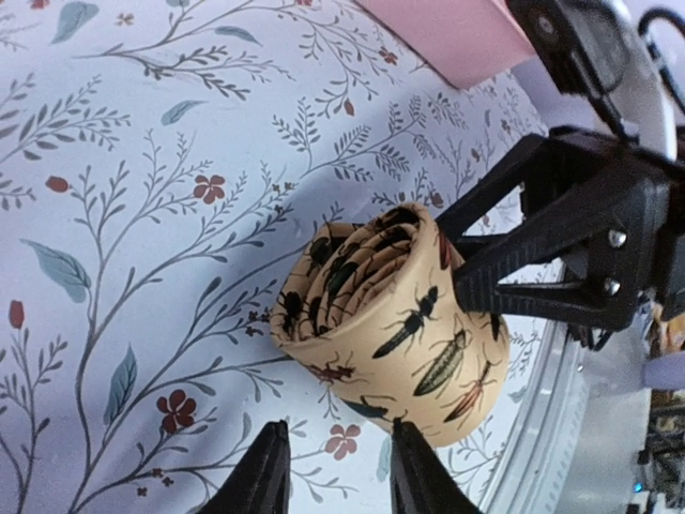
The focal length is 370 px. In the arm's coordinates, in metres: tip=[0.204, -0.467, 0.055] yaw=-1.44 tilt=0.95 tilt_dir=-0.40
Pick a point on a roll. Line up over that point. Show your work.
Roll: pixel (385, 322)
Where the gripper would land: (268, 417)
Gap right in the picture ~ 0.006 m
Gap up in the picture ~ 0.032 m
Picture right, in the arm's axes = (cos(yaw), sin(yaw)) = (cos(-1.44), sin(-1.44)) = (0.130, -0.991)
Picture up, in the arm's axes = (-sin(yaw), cos(yaw)) = (0.991, 0.130)
Move = gap right * picture right + gap up * picture up = 0.006 * (0.130, -0.991) + 0.032 * (0.991, 0.130) = (0.032, -0.002) m
Goal = tip + move = (0.204, -0.467) + (0.032, -0.002) = (0.236, -0.469) m
Length of the move = sqrt(0.032**2 + (-0.002)**2) = 0.032 m
Lined up before moving (within 0.02 m)? 0.032 >= 0.02, so no
